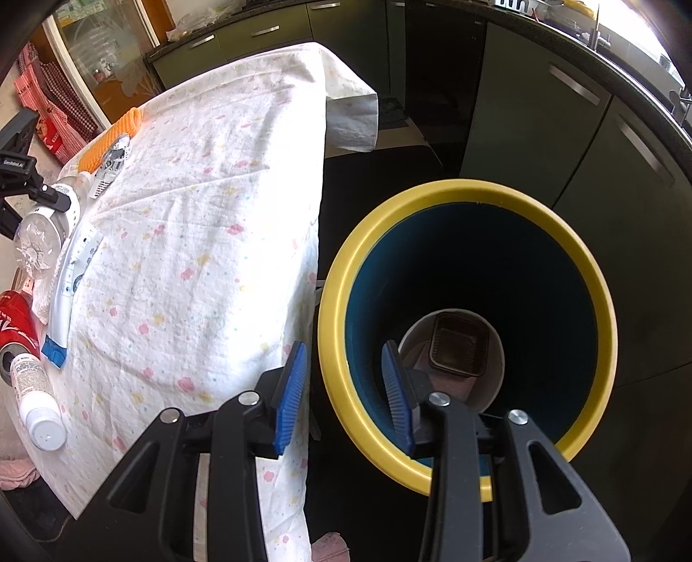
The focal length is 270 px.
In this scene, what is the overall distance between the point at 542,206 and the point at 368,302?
17.3cm

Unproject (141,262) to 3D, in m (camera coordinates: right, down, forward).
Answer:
(-0.135, -0.015, 0.142)

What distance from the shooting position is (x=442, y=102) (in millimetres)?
776

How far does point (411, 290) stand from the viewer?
0.265 metres

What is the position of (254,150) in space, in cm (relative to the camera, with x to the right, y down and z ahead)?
(-6.4, -9.7, 16.8)

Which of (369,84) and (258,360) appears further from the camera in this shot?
(369,84)

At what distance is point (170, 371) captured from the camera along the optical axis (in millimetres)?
109

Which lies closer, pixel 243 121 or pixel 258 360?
pixel 258 360

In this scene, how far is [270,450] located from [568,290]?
245mm

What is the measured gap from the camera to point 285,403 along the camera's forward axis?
81 millimetres

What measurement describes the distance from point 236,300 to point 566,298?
254mm

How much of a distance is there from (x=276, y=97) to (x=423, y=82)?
1.017 meters

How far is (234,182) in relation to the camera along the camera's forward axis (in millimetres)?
156

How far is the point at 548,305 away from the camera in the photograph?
0.196m

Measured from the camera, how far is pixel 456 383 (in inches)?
10.37

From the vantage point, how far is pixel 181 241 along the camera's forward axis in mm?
143

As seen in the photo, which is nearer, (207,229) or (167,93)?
(207,229)
